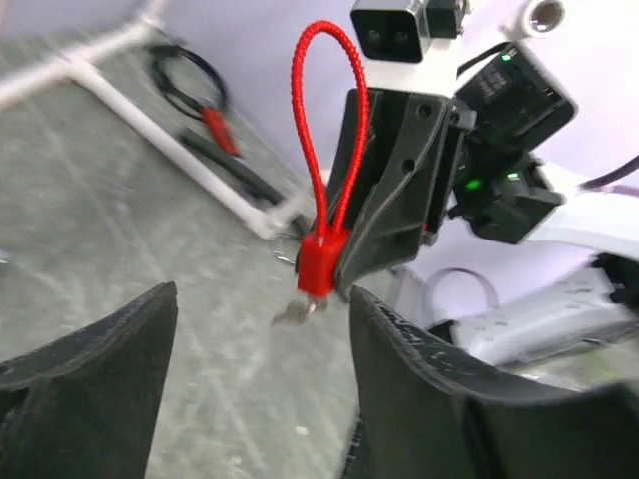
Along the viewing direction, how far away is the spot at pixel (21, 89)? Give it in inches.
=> approximately 19.2 inches
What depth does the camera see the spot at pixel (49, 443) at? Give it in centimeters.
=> approximately 6.3 centimeters
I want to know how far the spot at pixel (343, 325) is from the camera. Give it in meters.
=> approximately 0.703 meters
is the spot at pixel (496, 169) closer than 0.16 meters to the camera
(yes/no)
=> no
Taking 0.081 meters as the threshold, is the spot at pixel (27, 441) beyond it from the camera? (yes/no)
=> no
